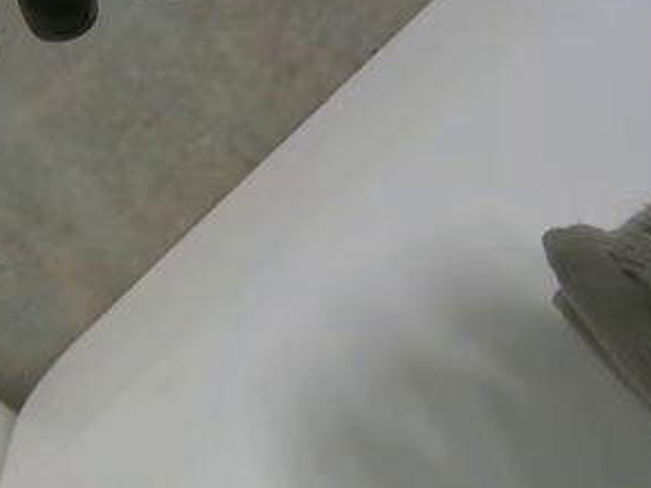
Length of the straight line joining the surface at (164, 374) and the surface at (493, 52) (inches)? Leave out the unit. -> 8.5
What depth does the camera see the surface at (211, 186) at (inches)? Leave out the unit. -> 22.7
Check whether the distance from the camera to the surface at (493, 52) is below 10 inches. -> no
